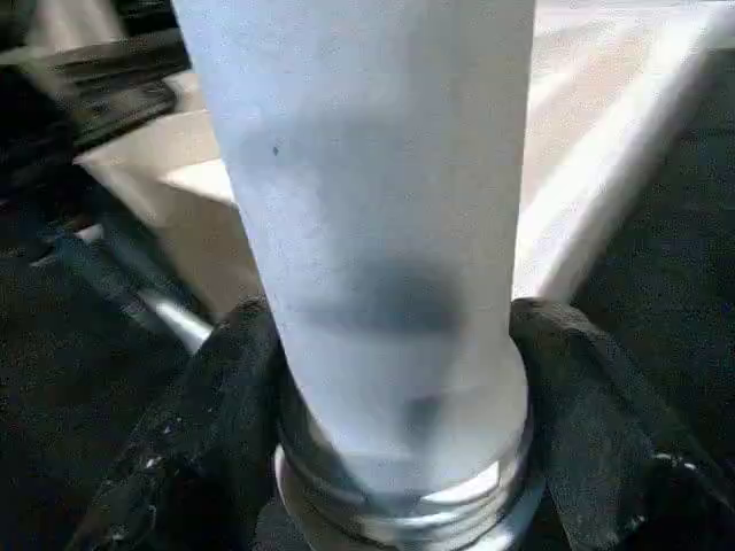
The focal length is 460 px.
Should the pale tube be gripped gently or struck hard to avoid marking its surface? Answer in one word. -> Gently
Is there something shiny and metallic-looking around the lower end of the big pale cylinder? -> Yes, a shiny band.
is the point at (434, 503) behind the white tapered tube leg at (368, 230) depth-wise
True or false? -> true
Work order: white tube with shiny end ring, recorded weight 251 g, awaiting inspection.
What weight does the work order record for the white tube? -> The work order records a weight of 251 g.
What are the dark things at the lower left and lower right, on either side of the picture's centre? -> The gripper's fingers
